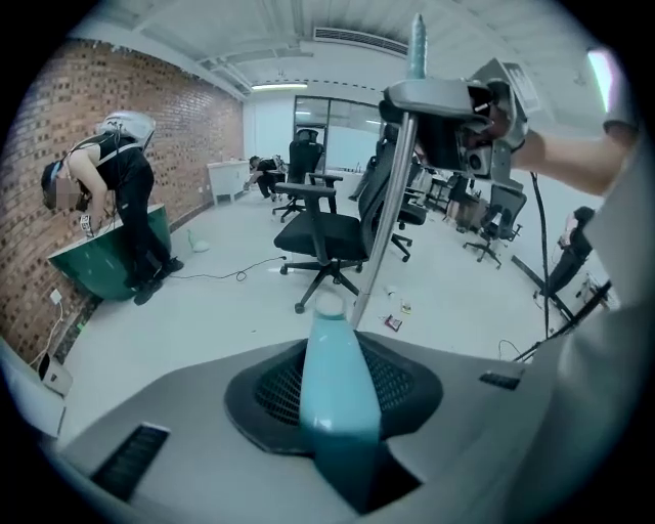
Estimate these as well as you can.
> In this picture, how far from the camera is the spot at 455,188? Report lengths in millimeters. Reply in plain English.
Seen from the camera, the spot at 455,188 lies at a depth of 2529 mm.
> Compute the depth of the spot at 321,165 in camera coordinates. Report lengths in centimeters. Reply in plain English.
In this image, the depth of the spot at 321,165 is roughly 411.3 cm.
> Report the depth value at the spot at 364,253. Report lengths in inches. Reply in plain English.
The spot at 364,253 appears at a camera distance of 31.2 in.
